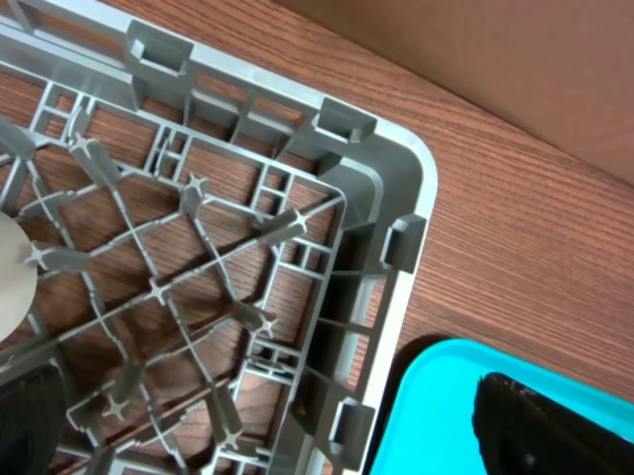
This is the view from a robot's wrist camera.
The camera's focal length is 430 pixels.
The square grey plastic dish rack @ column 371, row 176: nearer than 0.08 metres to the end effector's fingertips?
no
